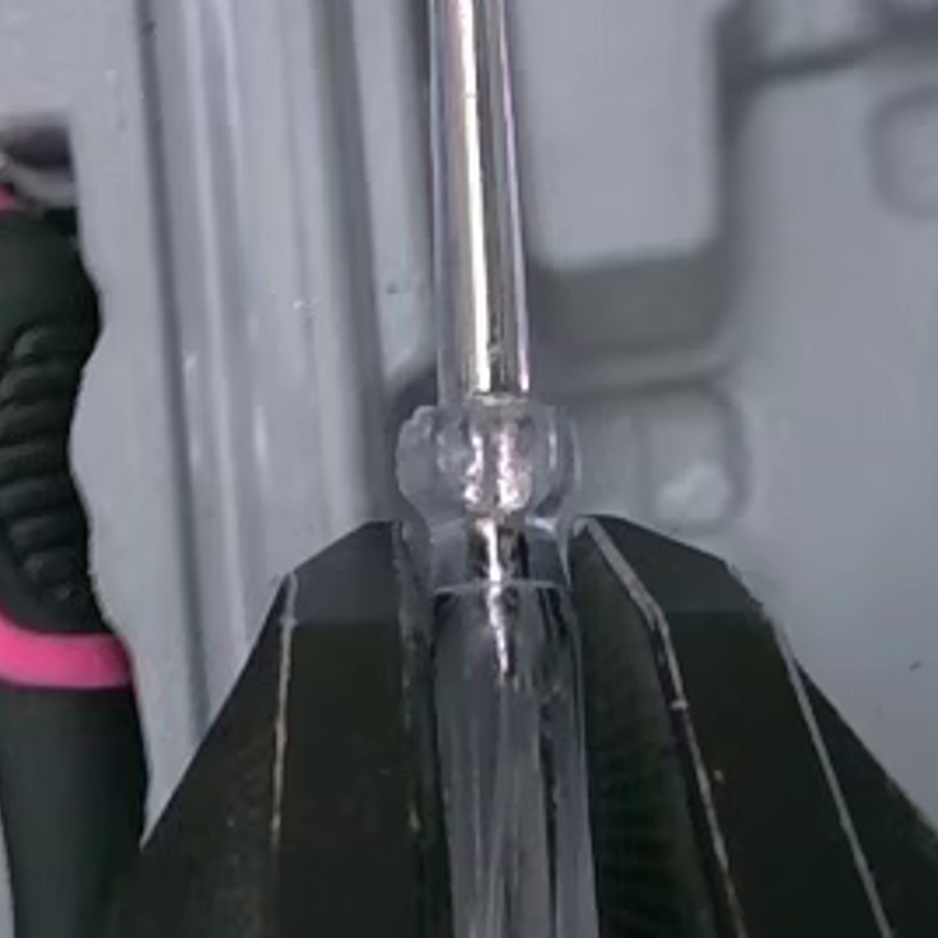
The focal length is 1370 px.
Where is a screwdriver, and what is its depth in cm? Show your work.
Position in the image: (481, 442)
Edge pixels: (412, 498), (569, 487)
Size in the image = √((569 − 412)² + (498 − 487)²) = 157 px
Physical size ≈ 1.2 cm
Distance from the camera = focal length × physical size / size in the image = 1370 × 1.2 / 157 = 10.5 cm
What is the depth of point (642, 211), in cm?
11.1
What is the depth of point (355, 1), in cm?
11.5
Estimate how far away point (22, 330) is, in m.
0.113
